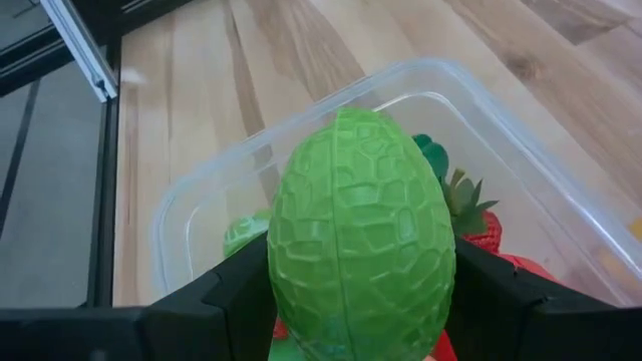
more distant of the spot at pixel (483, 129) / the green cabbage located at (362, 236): The spot at pixel (483, 129).
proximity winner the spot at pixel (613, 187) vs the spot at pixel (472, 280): The spot at pixel (472, 280).
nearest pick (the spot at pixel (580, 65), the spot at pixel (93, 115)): The spot at pixel (580, 65).
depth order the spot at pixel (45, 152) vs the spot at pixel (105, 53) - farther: The spot at pixel (105, 53).
